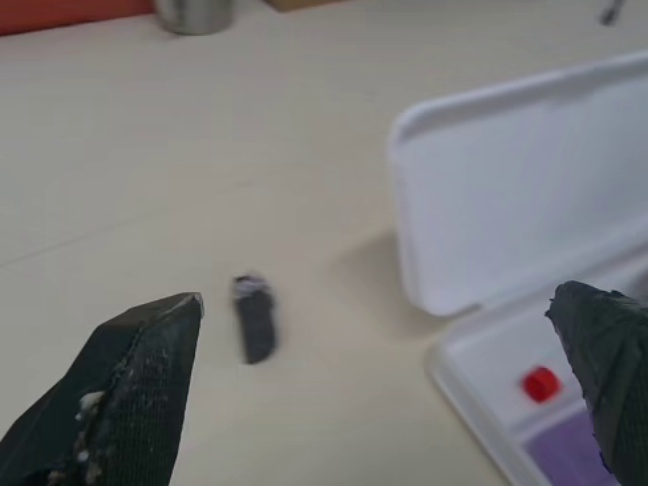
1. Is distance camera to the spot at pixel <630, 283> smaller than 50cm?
Yes
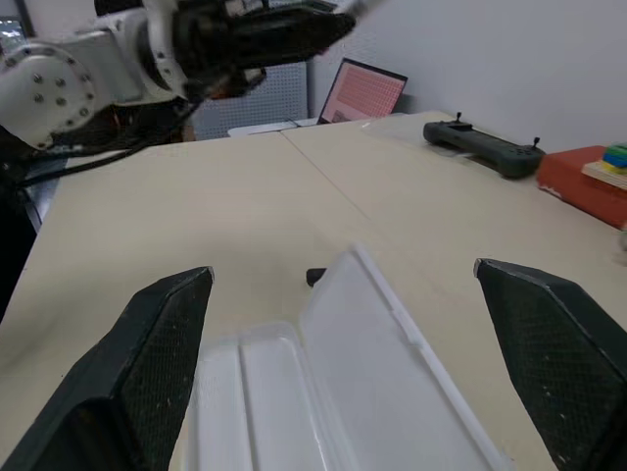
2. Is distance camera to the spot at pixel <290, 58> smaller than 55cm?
Yes
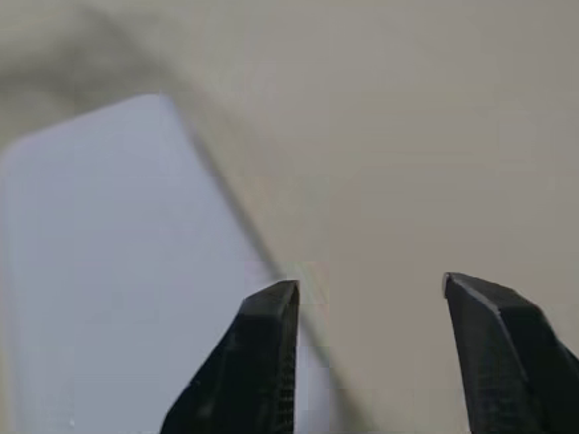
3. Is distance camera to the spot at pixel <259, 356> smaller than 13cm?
Yes
